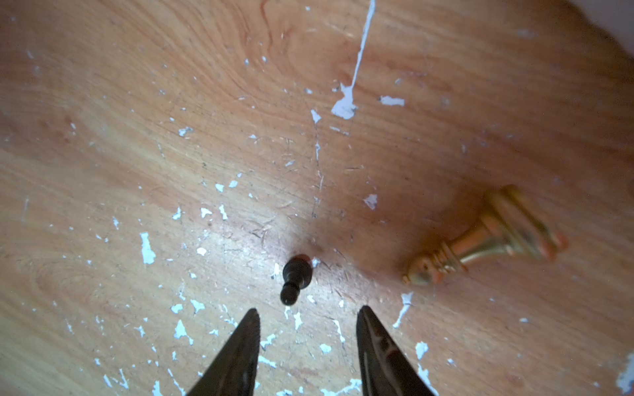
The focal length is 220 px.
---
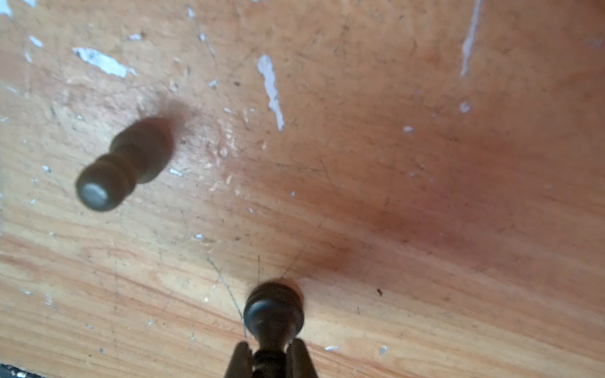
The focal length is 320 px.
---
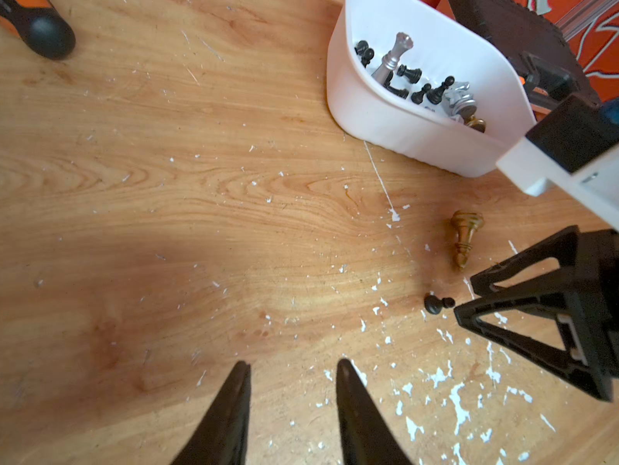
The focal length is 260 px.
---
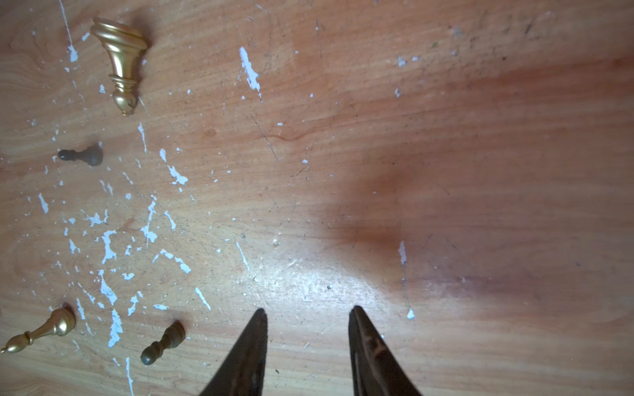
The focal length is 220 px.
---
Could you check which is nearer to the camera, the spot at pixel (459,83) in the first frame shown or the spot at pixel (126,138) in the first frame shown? The spot at pixel (459,83) in the first frame shown.
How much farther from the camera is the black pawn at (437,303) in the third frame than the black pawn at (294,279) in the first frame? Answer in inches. 5.0 in.
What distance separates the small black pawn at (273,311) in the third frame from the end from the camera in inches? 4.4 in.
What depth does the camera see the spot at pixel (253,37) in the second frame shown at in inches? 3.2 in.
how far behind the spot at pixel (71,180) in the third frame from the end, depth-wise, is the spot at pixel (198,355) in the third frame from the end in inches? 1.4 in.
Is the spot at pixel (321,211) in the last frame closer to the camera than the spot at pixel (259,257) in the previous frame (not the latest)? Yes.
